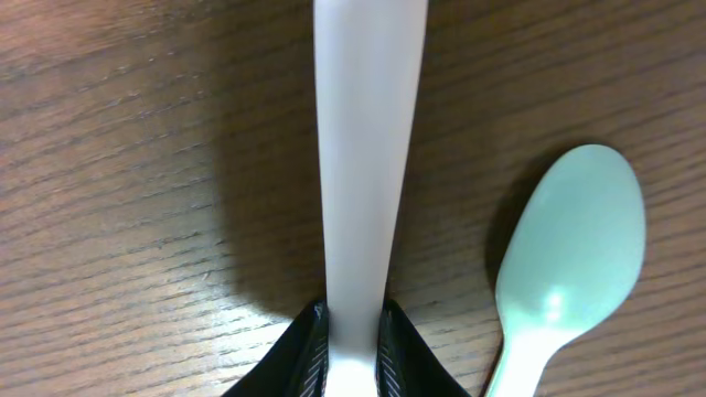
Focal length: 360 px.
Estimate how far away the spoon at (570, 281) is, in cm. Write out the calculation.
Real size ~ 3.2 cm
Endpoints: (506, 254), (621, 302)
Size in pixels = sqrt((621 - 506)**2 + (302 - 254)**2) = 125 px
Depth = focal length * real size / size in pixels = 360 * 3.2 / 125 = 9.2 cm
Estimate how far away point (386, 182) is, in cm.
8.1
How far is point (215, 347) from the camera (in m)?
0.100
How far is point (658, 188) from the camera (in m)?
0.088
